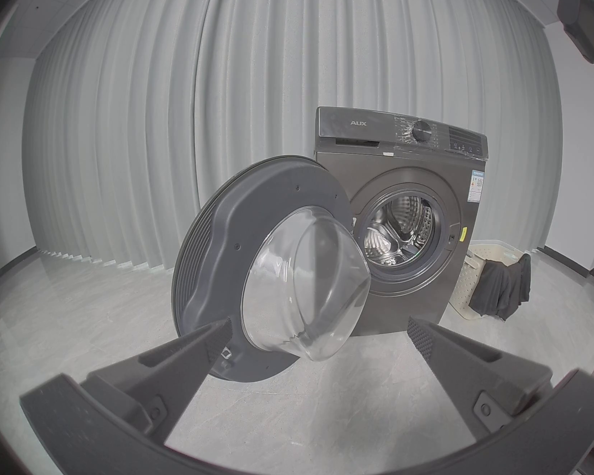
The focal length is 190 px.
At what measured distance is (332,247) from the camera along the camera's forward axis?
31.3 centimetres

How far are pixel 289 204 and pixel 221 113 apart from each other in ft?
3.173

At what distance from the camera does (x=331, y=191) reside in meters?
0.370

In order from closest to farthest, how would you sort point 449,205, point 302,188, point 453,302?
point 302,188 < point 449,205 < point 453,302

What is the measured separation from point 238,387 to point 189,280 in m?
0.588

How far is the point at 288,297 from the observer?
9.92 inches

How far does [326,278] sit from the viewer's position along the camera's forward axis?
293 millimetres

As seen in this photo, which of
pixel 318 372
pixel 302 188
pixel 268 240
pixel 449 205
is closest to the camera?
pixel 268 240

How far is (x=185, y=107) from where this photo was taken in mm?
835

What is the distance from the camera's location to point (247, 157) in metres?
1.022

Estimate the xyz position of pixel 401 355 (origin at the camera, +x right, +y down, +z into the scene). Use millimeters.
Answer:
(414, 492, 621)

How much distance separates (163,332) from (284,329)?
0.871 meters

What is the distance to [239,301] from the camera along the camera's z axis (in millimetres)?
253

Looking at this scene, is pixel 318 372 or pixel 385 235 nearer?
pixel 318 372

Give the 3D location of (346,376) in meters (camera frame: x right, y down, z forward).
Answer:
(0.168, 0.514, 0.580)

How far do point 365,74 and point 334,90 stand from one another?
21.8cm

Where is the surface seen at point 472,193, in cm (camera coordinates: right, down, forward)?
(60.1, -14.8, 46.7)

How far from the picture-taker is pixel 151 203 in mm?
1048

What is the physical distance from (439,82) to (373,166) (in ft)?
3.255

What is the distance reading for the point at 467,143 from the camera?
1.333 feet

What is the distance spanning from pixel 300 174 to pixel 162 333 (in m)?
0.980

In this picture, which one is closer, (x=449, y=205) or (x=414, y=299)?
(x=449, y=205)

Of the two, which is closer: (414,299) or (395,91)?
(414,299)
